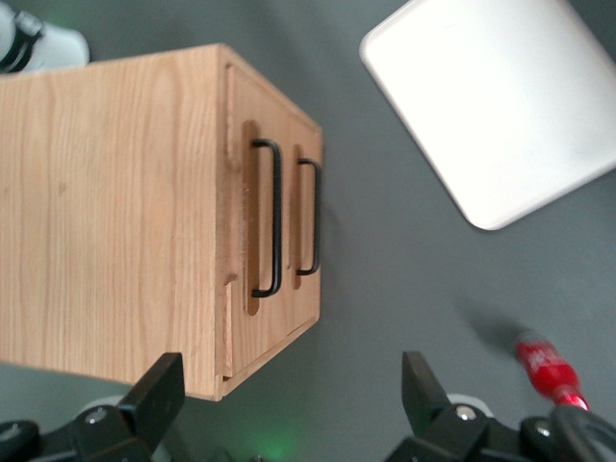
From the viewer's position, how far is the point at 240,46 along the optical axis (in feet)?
2.308

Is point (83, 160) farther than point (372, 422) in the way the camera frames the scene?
No

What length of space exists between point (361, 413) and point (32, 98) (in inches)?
25.87

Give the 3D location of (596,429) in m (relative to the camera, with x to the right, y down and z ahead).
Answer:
(0.069, 0.048, 0.089)

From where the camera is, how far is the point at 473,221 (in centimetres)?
57.7

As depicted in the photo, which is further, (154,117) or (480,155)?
(480,155)

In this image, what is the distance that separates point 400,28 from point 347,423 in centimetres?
68.1

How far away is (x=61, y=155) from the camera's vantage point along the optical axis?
403 millimetres

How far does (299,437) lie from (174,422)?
0.921ft

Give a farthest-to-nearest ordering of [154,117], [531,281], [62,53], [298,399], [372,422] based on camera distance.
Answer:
1. [62,53]
2. [298,399]
3. [372,422]
4. [531,281]
5. [154,117]

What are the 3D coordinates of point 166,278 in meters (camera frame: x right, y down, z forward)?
(-0.141, 0.046, 0.360)

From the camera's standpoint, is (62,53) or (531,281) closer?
(531,281)

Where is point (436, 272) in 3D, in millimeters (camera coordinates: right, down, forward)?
(200, 67, 598)

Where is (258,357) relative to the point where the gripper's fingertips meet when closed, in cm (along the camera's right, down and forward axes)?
(-5.0, 8.7, 25.7)

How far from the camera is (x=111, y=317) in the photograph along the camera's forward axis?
0.386 m

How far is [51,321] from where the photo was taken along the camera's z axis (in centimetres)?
41.6

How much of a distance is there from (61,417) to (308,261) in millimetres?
780

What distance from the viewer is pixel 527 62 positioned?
0.548 metres

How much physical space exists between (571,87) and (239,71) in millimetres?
478

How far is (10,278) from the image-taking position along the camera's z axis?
1.428 ft

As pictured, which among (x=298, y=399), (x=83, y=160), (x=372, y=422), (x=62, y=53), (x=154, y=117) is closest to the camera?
(x=154, y=117)

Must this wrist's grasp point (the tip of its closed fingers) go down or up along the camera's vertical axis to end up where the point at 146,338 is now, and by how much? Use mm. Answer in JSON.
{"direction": "down", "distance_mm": 54}

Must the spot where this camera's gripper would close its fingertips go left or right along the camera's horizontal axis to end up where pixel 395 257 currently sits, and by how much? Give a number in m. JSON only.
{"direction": "right", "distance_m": 0.148}

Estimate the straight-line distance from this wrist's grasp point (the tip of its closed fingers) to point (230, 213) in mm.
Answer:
227

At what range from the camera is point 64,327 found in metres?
0.409

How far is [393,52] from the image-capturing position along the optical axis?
2.003ft

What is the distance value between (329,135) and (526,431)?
59.8 centimetres
